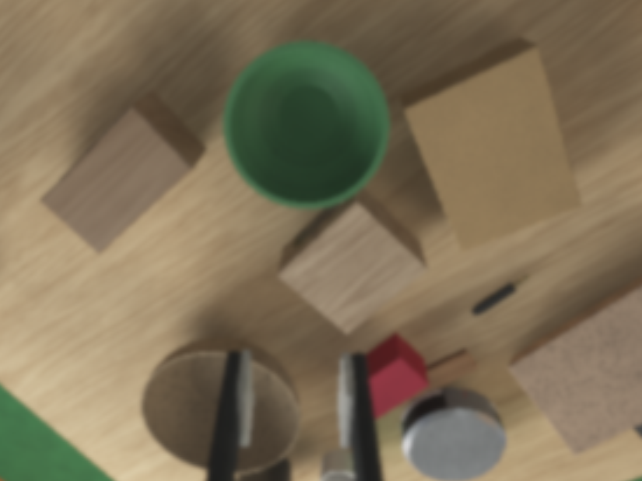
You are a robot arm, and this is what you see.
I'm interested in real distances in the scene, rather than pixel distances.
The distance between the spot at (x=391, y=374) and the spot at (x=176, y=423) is 19 centimetres.
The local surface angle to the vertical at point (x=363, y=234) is 90°.
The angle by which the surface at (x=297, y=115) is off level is 0°.
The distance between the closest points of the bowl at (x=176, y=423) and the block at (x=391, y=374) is 4 centimetres.
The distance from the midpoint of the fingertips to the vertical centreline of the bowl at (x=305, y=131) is 2 centimetres.
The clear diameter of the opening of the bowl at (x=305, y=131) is 9 centimetres.
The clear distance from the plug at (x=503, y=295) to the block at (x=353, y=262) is 7 centimetres.
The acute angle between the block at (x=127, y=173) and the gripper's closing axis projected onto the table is 42°.
